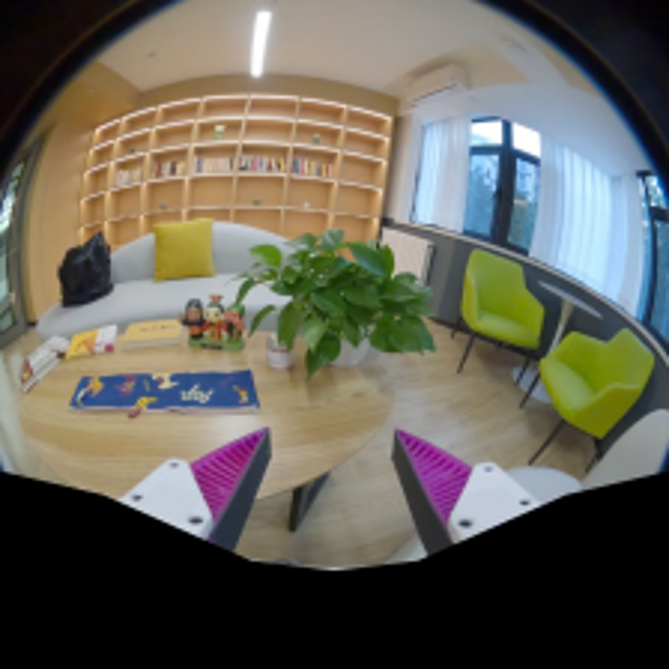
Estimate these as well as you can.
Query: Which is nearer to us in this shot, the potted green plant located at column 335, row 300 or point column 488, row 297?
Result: the potted green plant located at column 335, row 300
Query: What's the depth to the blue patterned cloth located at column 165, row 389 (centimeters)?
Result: 48.6 centimeters
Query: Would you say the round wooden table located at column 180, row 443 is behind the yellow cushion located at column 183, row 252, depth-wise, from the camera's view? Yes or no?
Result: no
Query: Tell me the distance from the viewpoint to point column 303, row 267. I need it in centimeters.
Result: 54.3 centimeters
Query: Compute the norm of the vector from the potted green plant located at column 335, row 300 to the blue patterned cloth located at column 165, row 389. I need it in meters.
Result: 0.425 meters
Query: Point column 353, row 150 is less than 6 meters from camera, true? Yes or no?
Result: yes
